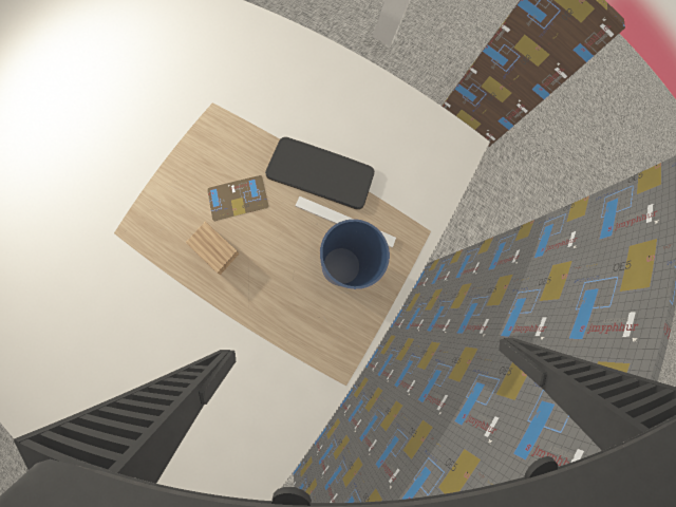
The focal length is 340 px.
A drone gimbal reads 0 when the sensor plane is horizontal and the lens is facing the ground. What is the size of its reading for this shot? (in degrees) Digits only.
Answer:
13
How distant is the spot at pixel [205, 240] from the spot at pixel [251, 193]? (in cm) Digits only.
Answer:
10
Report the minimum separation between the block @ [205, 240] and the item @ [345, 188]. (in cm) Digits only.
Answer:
11
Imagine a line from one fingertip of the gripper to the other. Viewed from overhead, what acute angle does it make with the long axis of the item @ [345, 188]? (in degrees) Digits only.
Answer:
19
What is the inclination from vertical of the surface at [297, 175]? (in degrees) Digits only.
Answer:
90
